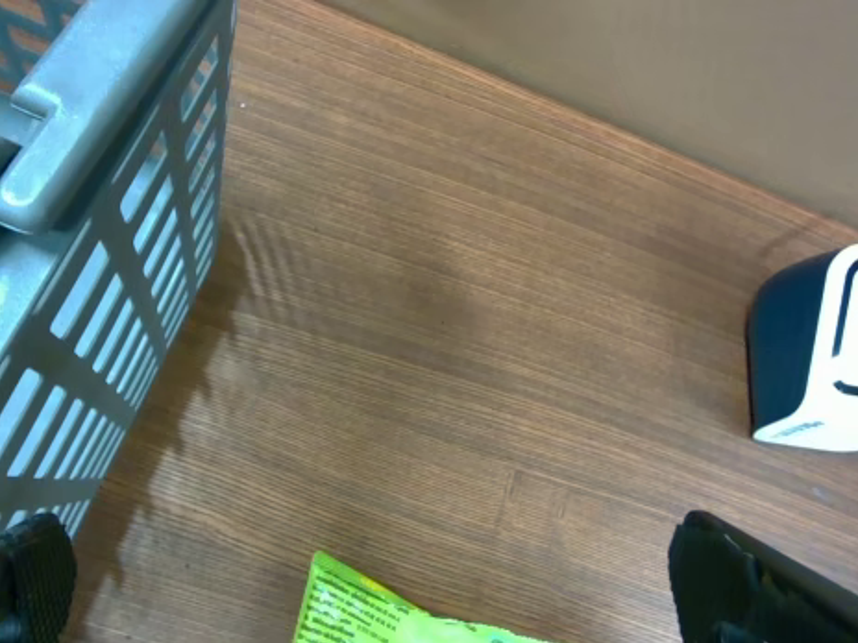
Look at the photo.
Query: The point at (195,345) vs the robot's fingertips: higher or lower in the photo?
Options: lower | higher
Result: higher
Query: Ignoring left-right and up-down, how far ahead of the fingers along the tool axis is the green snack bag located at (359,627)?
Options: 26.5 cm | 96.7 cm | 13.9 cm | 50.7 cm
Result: 13.9 cm
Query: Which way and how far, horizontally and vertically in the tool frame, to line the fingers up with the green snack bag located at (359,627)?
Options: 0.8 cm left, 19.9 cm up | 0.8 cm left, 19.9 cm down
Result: 0.8 cm left, 19.9 cm down
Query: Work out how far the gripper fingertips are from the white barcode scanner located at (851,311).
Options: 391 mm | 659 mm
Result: 391 mm
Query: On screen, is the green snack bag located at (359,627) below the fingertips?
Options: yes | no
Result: yes
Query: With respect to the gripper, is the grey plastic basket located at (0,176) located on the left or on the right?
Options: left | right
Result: left
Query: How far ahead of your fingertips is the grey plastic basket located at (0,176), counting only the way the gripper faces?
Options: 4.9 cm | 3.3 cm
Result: 4.9 cm
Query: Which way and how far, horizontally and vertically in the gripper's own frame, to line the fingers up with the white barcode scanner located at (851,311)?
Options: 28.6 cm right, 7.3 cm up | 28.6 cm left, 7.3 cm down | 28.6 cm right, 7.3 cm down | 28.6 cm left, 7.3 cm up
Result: 28.6 cm right, 7.3 cm down
